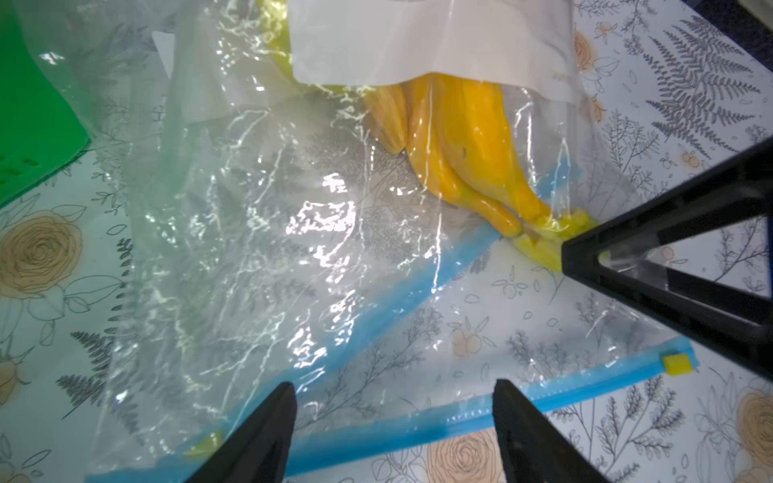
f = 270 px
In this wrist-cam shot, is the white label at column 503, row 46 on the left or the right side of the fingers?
Right for the white label at column 503, row 46.

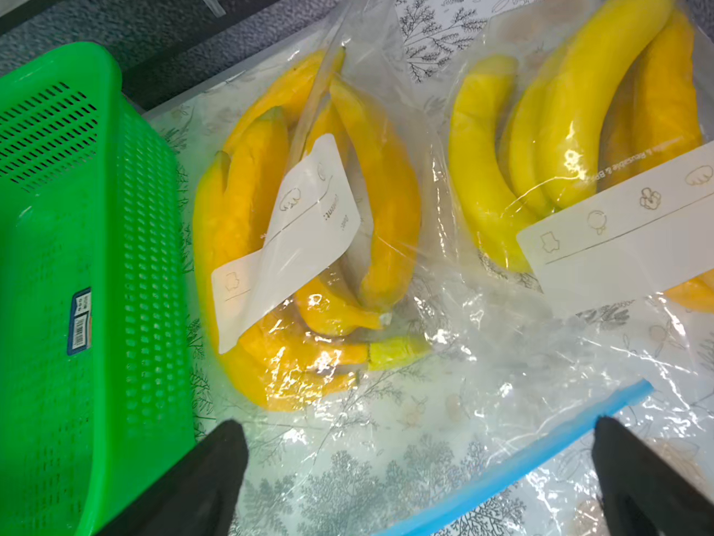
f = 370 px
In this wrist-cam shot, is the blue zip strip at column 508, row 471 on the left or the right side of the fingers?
Right for the blue zip strip at column 508, row 471.

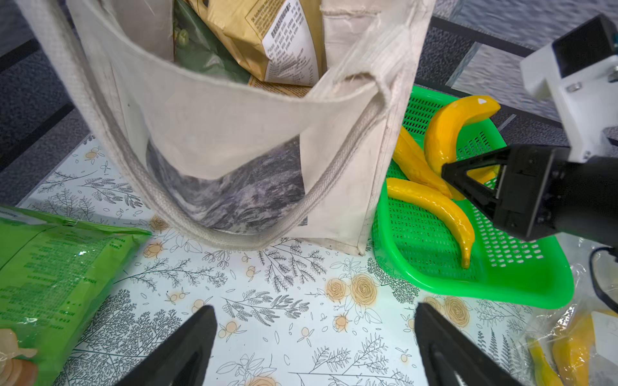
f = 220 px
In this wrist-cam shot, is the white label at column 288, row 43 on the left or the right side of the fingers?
Left for the white label at column 288, row 43.

